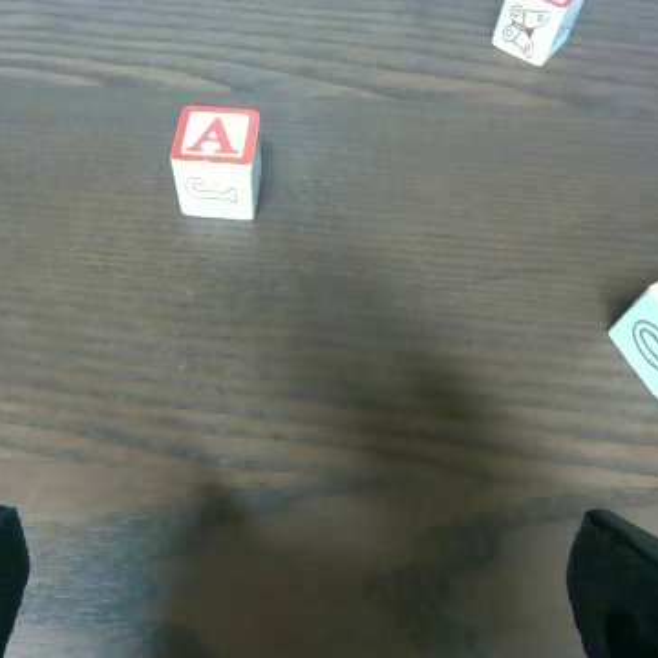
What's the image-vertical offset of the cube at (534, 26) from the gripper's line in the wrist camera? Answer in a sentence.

Jog 0.079 m up.

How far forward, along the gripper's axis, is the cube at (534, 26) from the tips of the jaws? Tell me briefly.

0.245 m forward.

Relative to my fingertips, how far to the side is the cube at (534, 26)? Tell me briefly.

Probably 0.115 m to the right.

